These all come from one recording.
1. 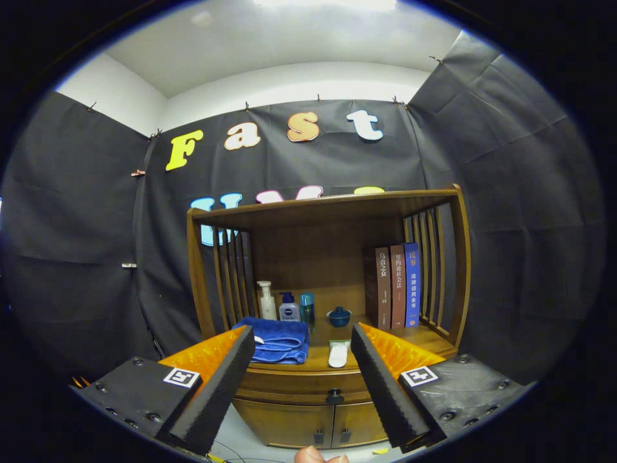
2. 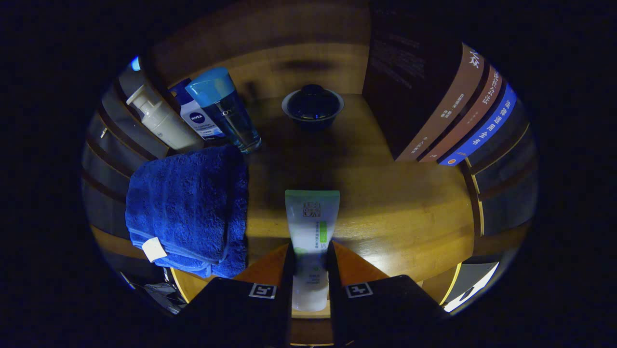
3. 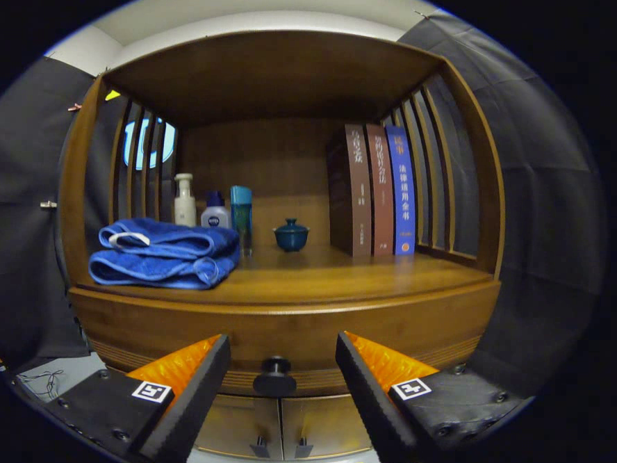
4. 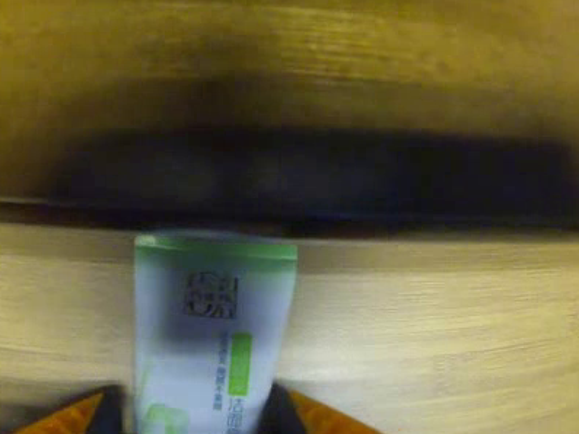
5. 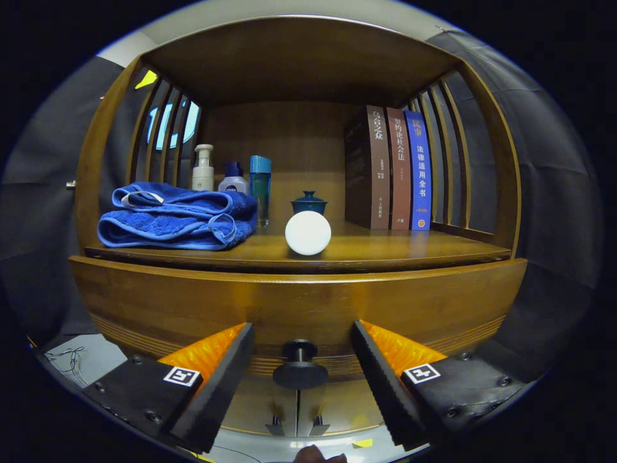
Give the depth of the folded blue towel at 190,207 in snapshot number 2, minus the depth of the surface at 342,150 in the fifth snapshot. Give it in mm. -368
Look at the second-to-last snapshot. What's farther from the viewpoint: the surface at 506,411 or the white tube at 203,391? surface at 506,411
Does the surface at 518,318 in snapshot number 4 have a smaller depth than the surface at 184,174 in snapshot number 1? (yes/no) Yes.
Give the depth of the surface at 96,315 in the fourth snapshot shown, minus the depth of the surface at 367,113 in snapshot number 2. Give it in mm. -78
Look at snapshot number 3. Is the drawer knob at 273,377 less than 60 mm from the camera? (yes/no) No.
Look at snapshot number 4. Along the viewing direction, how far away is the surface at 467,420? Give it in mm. 159
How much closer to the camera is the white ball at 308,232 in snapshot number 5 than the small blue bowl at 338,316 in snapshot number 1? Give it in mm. 399
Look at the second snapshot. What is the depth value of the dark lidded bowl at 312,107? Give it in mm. 160
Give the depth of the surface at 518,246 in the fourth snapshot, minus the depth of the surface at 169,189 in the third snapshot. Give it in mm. -285
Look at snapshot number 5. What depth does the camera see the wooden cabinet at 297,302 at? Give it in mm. 130
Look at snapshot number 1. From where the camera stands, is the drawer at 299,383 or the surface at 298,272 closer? drawer at 299,383
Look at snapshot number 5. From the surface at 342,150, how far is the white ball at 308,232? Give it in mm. 405
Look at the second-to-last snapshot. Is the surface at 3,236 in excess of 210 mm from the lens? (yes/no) No.
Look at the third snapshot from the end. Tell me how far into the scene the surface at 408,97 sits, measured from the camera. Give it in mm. 351
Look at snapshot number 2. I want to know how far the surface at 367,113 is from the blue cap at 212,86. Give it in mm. 221
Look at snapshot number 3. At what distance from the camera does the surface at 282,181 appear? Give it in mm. 526
